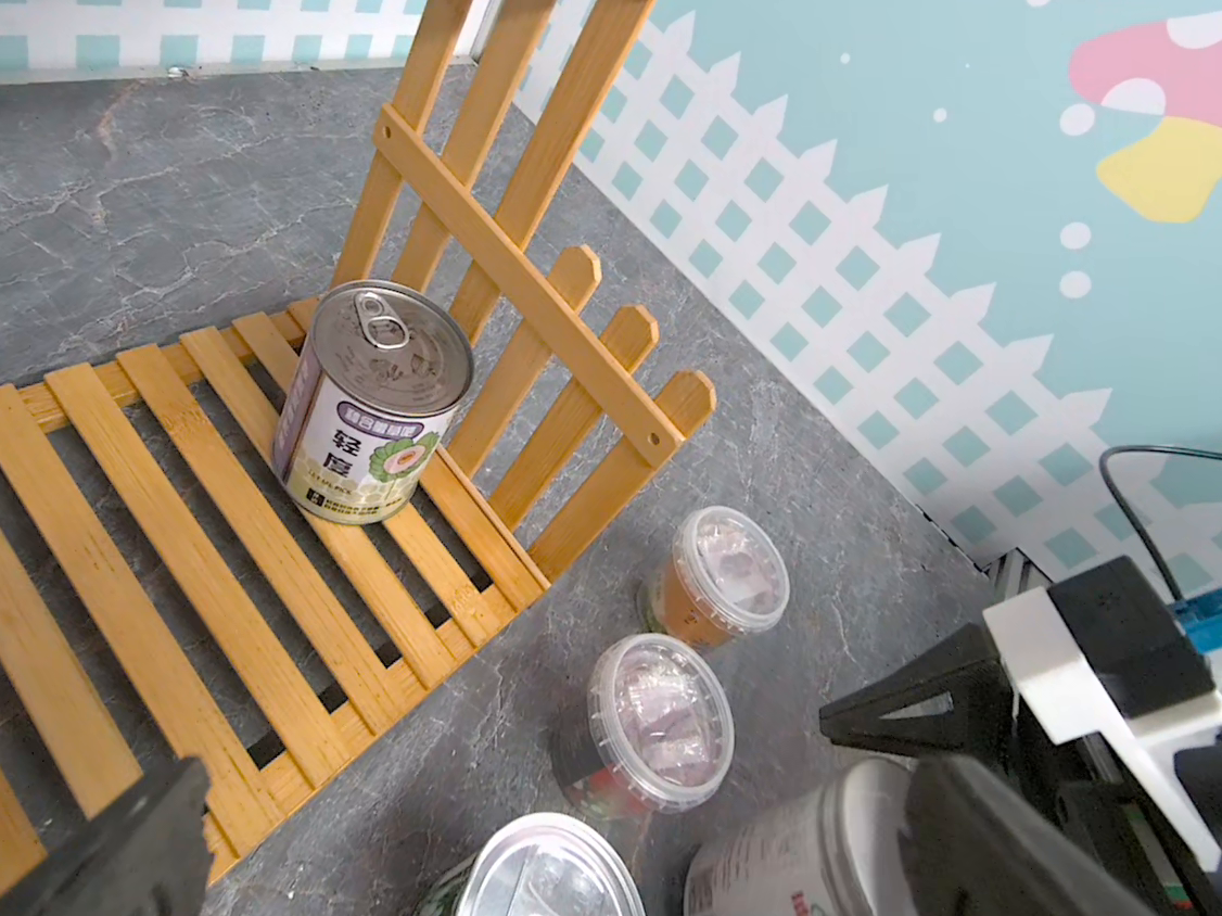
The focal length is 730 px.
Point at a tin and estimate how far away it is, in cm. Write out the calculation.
Position in the image: (382, 378)
Edges: (311, 512), (419, 296)
Size in the image = √((419 − 311)² + (512 − 296)²) = 241 px
True size ≈ 10.8 cm
Depth = focal length × true size ÷ size in the image = 730 × 10.8 ÷ 241 = 32.7 cm
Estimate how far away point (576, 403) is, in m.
0.34
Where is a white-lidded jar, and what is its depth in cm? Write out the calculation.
Position in the image: (715, 595)
Edges: (665, 555), (782, 613)
Size in the image = √((782 − 665)² + (613 − 555)²) = 131 px
True size ≈ 7.1 cm
Depth = focal length × true size ÷ size in the image = 730 × 7.1 ÷ 131 = 39.6 cm
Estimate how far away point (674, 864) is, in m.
0.35
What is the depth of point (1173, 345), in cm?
56.6
